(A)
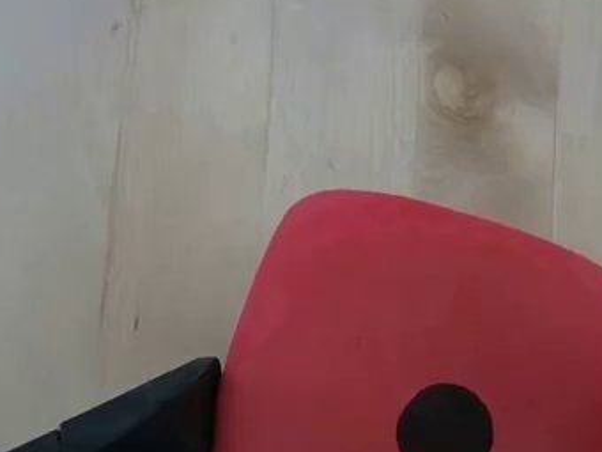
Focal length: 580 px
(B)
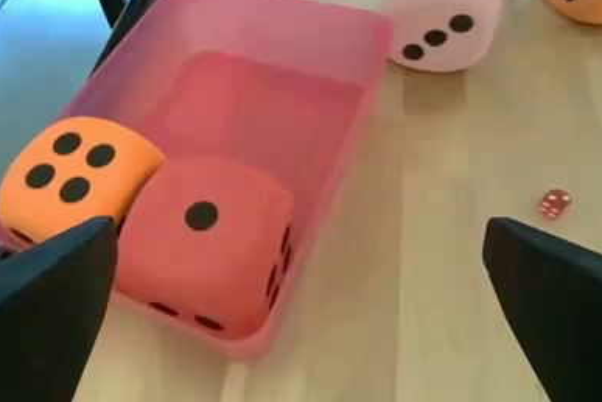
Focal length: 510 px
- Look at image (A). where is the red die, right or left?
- Right
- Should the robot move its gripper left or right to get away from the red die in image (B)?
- Right
